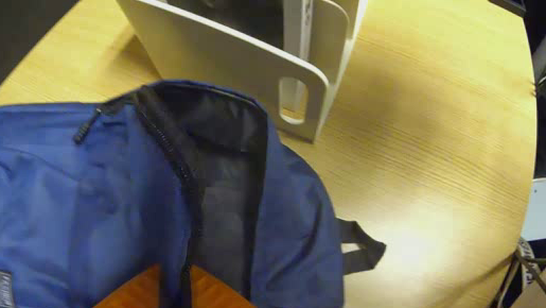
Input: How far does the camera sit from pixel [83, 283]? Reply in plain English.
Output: The distance between the lens and pixel [83, 283] is 0.239 meters.
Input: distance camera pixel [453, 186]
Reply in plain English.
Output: Relative to the camera, pixel [453, 186] sits at a depth of 0.368 meters.
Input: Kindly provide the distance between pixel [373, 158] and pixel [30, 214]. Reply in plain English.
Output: Going straight from pixel [373, 158] to pixel [30, 214] covers 0.367 meters.
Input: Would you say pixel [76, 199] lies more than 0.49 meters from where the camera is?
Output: no
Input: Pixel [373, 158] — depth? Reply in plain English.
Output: The distance from the camera to pixel [373, 158] comes out to 0.381 meters.
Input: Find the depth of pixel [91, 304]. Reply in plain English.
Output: Relative to the camera, pixel [91, 304] sits at a depth of 0.233 meters.
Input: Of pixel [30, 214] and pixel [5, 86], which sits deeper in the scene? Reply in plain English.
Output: Of pixel [30, 214] and pixel [5, 86], the one farther from the camera is pixel [5, 86].
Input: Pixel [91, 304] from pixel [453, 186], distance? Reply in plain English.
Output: distance from pixel [91, 304] to pixel [453, 186] is roughly 0.402 meters
